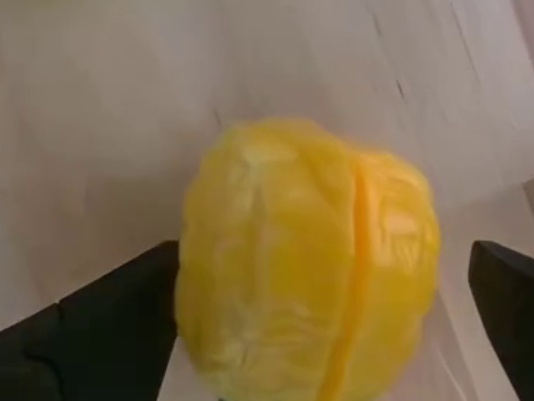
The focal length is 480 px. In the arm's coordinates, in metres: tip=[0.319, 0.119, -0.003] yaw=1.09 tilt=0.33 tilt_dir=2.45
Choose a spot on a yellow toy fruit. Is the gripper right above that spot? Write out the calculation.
Yellow toy fruit: pixel (310, 241)
Spot straight below the gripper: (343, 261)
Gap right in the picture ≈ -0.011 m
Gap up in the picture ≈ 0.010 m
Picture right, in the arm's axes = (cos(yaw), sin(yaw)) = (cos(1.09), sin(1.09)) = (0.462, 0.887)
Picture up, in the arm's axes = (-sin(yaw), cos(yaw)) = (-0.887, 0.462)
Move = gap right × picture right + gap up × picture up = -0.011 × (0.462, 0.887) + 0.010 × (-0.887, 0.462) = (-0.014, -0.005) m
Goal = tip + move = (0.319, 0.119) + (-0.014, -0.005) = (0.305, 0.114) m
Distance to move = √((-0.014)² + (-0.005)²) = 0.015 m
Lined up (within 0.02 m)? 0.015 < 0.02, so yes
